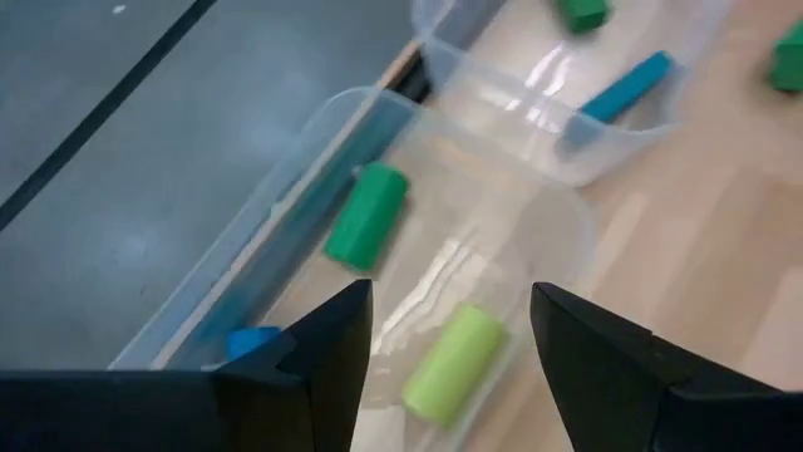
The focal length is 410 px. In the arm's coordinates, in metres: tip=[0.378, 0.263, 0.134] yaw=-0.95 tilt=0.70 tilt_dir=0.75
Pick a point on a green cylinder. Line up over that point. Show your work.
Green cylinder: at (374, 202)
Going straight down, the gripper lands at: (449, 337)
Error right in the picture ≈ -0.040 m
Error up in the picture ≈ 0.077 m
Picture right, in the arm's axes = (cos(yaw), sin(yaw)) = (cos(-0.95), sin(-0.95)) = (0.582, -0.813)
Picture up, in the arm's axes = (-sin(yaw), cos(yaw)) = (0.813, 0.582)
Move = error right * picture right + error up * picture up = -0.040 * (0.582, -0.813) + 0.077 * (0.813, 0.582) = (0.039, 0.077) m
New position = tip + move = (0.378, 0.263) + (0.039, 0.077) = (0.417, 0.340) m
Distance to move = sqrt(0.039^2 + 0.077^2) = 0.086 m
Already lined up (within 0.02 m)? 0.086 >= 0.02, so no
